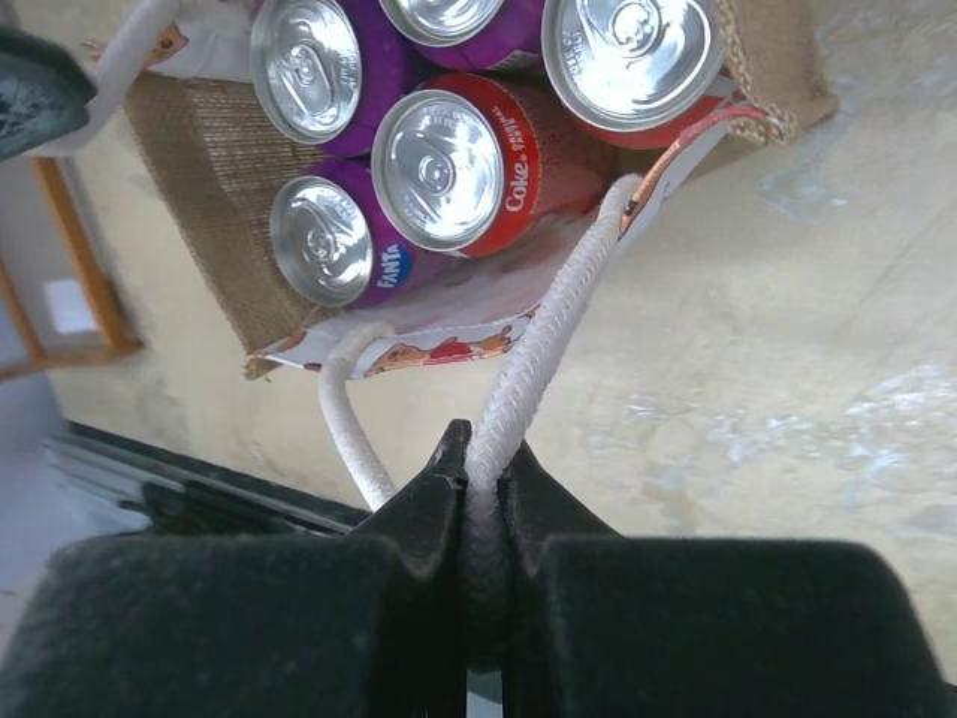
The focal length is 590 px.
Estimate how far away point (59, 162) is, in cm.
50.0
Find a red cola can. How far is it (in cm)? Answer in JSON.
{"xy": [480, 157], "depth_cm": 19.5}
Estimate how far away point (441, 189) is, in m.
0.205
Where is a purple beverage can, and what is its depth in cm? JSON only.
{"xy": [340, 253], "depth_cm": 23.7}
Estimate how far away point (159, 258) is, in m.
0.494
